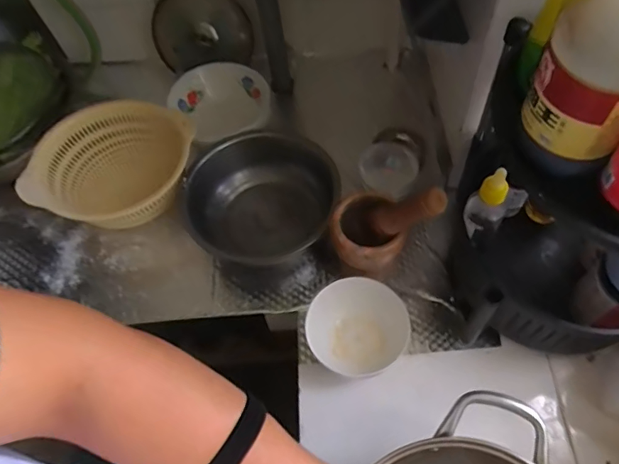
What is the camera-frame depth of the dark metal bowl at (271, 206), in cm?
71.4
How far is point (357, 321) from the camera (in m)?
0.583
